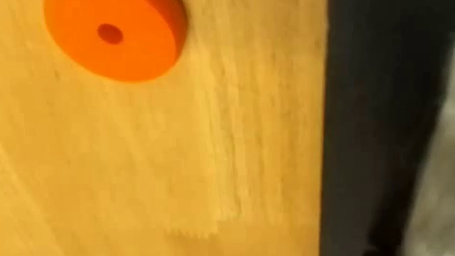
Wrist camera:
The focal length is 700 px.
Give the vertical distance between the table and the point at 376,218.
0.058 metres

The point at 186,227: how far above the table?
0.000 metres

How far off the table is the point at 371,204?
0.058 metres

